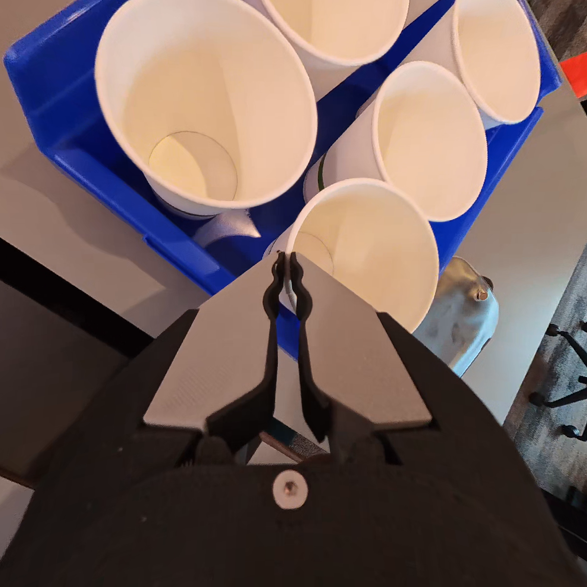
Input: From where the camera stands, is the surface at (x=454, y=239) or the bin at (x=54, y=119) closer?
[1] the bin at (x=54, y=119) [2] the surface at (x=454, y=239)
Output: 1
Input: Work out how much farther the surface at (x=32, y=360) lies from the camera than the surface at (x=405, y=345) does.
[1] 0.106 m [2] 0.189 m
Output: 1
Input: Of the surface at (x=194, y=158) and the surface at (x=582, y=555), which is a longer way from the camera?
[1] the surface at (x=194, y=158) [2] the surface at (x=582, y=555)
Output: 2
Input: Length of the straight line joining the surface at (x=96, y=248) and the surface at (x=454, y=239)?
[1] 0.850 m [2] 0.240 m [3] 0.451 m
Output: 2
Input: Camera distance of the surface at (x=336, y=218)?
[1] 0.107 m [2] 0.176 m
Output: 2
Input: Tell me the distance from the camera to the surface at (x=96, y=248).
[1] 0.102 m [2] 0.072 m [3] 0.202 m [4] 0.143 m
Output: 3
